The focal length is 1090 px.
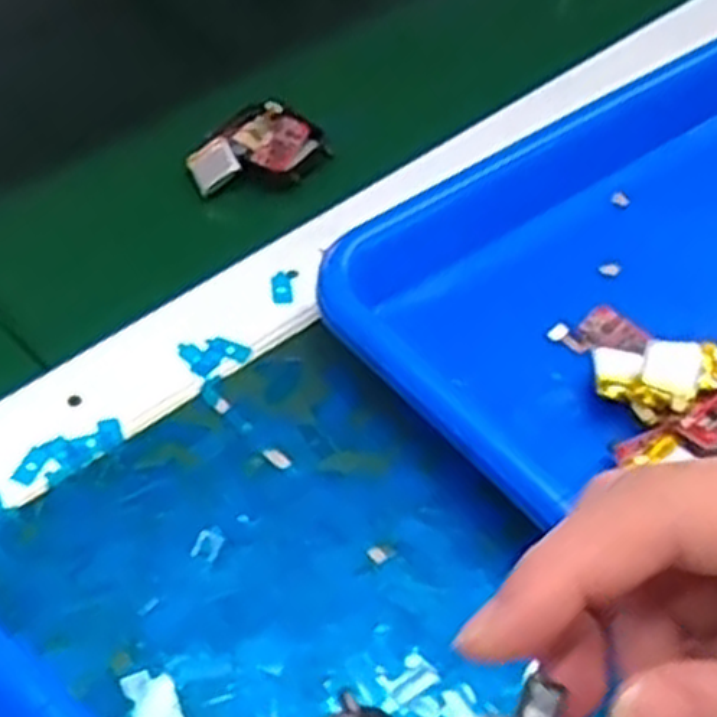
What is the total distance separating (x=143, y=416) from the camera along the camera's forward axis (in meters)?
0.367

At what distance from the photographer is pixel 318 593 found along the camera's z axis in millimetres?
328

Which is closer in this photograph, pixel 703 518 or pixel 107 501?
pixel 703 518

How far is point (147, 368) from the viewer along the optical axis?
38.1cm

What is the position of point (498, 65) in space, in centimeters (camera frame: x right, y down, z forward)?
(18.0, -37.7, 143.7)

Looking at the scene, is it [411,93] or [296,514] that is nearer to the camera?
[296,514]

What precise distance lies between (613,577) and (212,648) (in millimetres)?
153

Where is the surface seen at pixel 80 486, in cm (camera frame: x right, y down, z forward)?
(-9.0, 4.2, 34.8)

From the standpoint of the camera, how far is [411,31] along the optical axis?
1.436 meters

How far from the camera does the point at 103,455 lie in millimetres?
357

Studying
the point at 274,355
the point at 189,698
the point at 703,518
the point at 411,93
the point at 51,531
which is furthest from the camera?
the point at 411,93

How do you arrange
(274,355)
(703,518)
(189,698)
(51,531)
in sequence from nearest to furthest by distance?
(703,518), (189,698), (51,531), (274,355)

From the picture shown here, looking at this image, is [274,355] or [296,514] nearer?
[296,514]

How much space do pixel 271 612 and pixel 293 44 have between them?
51.71 inches

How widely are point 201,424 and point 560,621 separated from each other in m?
0.194

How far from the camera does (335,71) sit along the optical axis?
4.950 ft

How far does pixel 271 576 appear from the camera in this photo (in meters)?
0.331

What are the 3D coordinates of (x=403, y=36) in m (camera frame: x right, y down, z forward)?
(0.057, -0.418, 1.443)

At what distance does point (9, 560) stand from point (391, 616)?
4.65 inches

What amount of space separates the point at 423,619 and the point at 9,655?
0.120 m

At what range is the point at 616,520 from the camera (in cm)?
20.0

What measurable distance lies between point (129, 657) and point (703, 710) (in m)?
0.174

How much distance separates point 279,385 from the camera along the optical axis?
0.384 m
